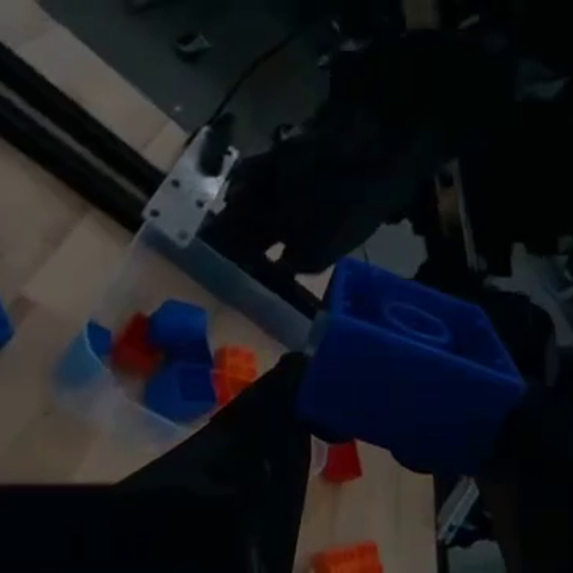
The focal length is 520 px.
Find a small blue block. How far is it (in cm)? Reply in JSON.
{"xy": [177, 390], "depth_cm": 36.6}
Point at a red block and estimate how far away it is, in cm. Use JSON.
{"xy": [136, 352], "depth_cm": 37.9}
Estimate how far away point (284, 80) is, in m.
2.665
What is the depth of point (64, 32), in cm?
52.4
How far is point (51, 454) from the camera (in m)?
0.324
